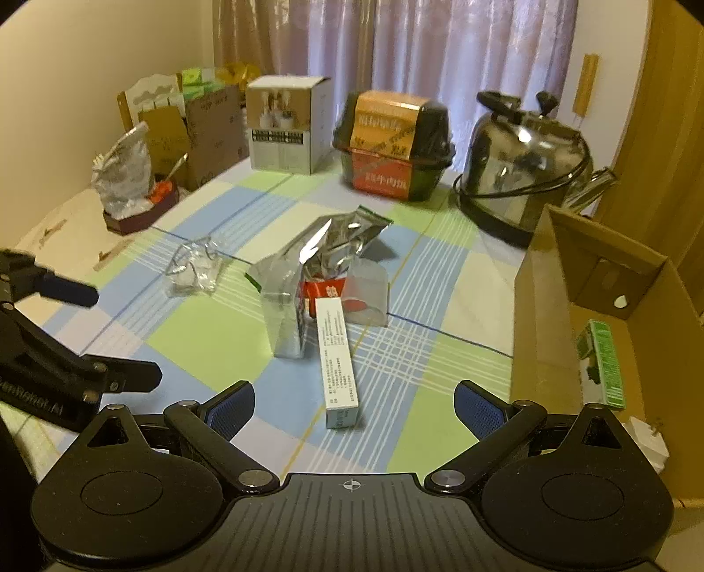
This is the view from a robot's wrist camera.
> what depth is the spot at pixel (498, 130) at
approximately 0.417 meters
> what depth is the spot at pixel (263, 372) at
approximately 0.314 meters
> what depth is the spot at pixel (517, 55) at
approximately 0.944 meters
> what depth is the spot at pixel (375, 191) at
approximately 0.553 meters
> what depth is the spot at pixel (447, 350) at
approximately 0.344 meters
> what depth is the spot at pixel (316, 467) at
approximately 0.251 meters
